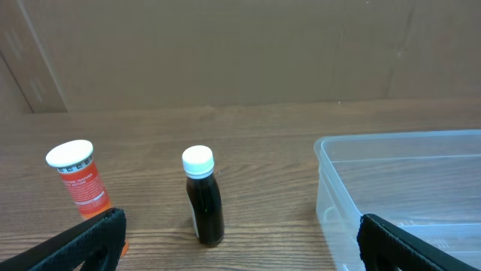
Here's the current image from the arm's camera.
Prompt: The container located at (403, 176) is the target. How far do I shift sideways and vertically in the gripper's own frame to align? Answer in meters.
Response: 0.206 m right and 0.109 m down

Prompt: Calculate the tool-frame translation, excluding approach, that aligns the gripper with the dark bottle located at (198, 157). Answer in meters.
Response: 0.040 m left and 0.048 m down

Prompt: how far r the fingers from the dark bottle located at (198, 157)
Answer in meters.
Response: 0.142 m

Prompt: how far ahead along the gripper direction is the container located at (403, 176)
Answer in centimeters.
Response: 18.3 cm

